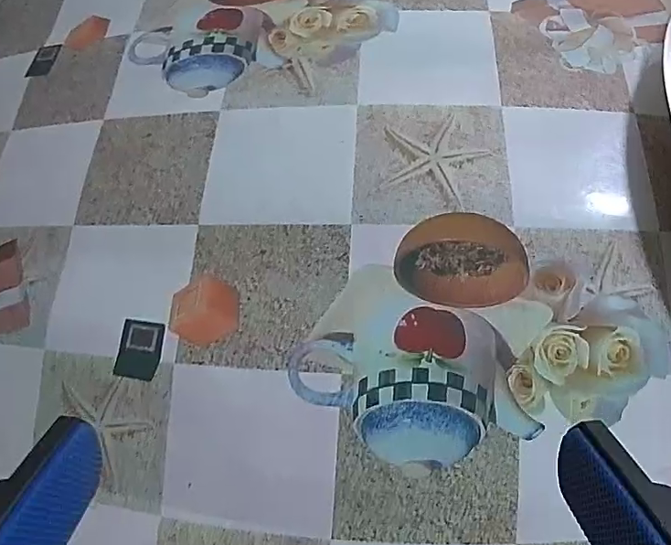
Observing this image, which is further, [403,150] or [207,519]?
[403,150]

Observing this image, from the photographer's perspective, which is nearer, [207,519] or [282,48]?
[207,519]

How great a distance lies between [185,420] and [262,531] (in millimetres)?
52

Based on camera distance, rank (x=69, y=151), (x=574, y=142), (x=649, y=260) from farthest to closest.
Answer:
(x=69, y=151)
(x=574, y=142)
(x=649, y=260)

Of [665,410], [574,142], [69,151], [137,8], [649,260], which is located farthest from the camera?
[137,8]

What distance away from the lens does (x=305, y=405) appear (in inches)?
8.00

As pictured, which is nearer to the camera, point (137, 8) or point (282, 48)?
point (282, 48)

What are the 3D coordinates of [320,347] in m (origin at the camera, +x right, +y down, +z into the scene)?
(-0.006, 0.028, 0.211)

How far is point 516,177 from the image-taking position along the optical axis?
22.6 cm

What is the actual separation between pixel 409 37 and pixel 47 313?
0.217 metres

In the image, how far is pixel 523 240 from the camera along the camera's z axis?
8.52 inches

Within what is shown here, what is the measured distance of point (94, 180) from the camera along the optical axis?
0.254 metres

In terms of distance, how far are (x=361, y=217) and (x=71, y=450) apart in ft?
0.518

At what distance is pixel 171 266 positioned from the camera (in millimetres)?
231

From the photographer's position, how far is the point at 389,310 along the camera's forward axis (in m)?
0.213

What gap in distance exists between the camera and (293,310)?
218mm

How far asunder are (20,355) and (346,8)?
0.235 meters

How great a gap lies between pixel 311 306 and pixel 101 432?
101mm

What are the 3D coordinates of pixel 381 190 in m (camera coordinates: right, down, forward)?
(0.019, -0.034, 0.231)

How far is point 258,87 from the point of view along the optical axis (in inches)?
10.25

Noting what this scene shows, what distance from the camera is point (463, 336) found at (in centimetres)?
20.6

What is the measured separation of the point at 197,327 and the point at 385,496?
98mm

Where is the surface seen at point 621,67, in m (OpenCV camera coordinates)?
(0.142, -0.100, 0.239)
